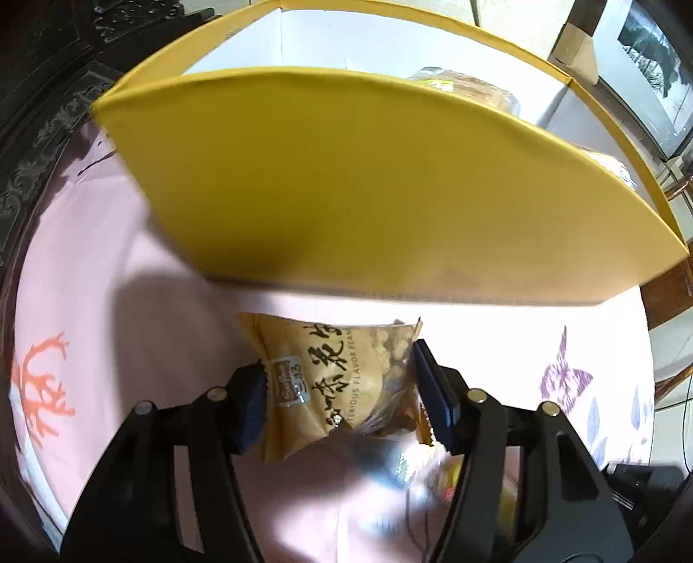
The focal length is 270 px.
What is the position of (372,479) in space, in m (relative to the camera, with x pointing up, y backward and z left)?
(-0.104, -0.107, -0.014)

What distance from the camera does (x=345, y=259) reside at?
0.347ft

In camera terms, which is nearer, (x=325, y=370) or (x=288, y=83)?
(x=288, y=83)

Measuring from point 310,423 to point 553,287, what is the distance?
15.1 cm

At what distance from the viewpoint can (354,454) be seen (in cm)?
11.2

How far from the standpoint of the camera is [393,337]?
0.353 ft

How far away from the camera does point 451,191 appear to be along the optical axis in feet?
0.209

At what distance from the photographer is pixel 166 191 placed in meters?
0.066

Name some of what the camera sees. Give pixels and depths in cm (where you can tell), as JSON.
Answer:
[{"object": "brown peanut packet", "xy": [333, 381], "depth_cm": 9.0}, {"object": "pink tablecloth", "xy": [108, 347]}, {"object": "yellow box", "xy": [367, 191], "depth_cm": 6.6}]

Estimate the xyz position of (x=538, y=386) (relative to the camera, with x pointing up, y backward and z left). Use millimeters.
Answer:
(-75, -135, -131)

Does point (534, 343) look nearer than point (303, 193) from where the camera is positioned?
No

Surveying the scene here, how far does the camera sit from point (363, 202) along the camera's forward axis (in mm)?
71

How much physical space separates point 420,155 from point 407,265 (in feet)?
0.193

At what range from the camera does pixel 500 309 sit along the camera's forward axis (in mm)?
155

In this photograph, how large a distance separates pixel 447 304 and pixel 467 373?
0.044 m

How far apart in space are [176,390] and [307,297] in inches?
3.65

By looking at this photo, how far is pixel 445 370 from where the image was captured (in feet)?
0.300

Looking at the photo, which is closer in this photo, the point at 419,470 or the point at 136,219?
the point at 419,470
